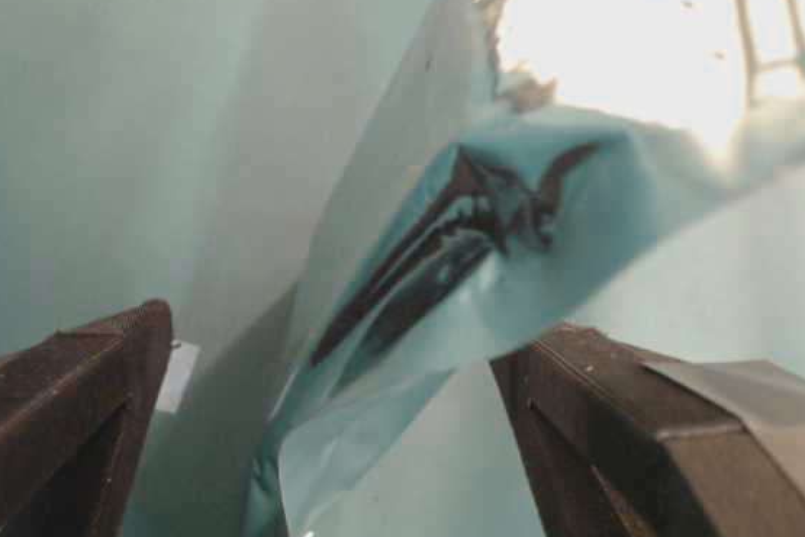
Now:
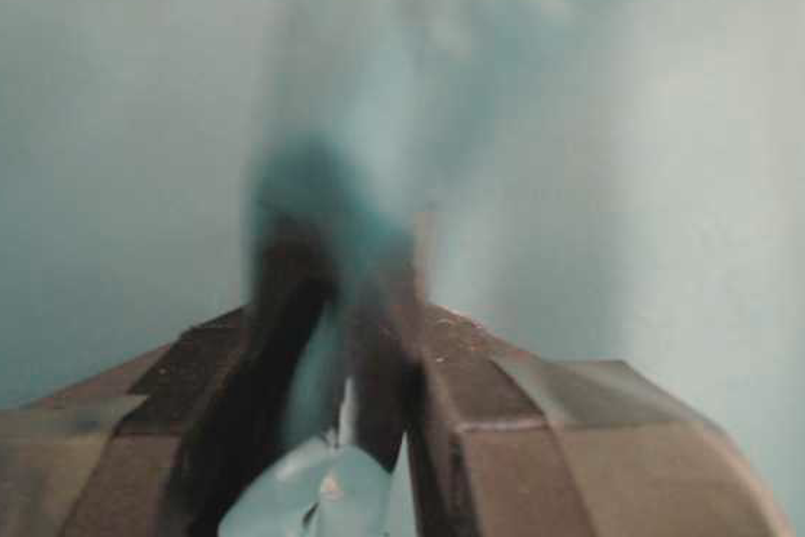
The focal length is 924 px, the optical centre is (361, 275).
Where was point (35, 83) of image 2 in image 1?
[73, 85]
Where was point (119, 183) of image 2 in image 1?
[147, 179]
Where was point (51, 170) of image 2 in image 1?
[85, 164]
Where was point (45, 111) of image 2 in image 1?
[82, 110]
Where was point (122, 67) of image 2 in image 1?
[153, 75]
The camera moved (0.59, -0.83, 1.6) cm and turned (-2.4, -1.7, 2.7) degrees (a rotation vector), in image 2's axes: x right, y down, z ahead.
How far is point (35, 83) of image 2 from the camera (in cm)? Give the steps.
Match in image 1: (73, 85)
Lens distortion: small
Without the rotation = (73, 85) rotated by (2.4, 1.7, -2.7) degrees = (91, 59)
Shift in x = 91 - 35 = 56 px
Pixels from centre = 91 - 361 = -270 px
Depth = (focal length * move right - pixels from centre * move ahead) / shift = (924 * 0.59 - (-270) * 1.6) / 56 = (545.16 - (-432)) / 56 = 977.16 / 56 = 17.4 cm
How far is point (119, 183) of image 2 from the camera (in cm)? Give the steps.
Match in image 1: (147, 179)
Lens distortion: small
Without the rotation = (147, 179) rotated by (2.4, 1.7, -2.7) degrees = (170, 150)
Shift in x = 170 - 119 = 51 px
Pixels from centre = 170 - 361 = -191 px
Depth = (focal length * move right - pixels from centre * move ahead) / shift = (924 * 0.59 - (-191) * 1.6) / 51 = (545.16 - (-305.6)) / 51 = 850.76 / 51 = 16.7 cm
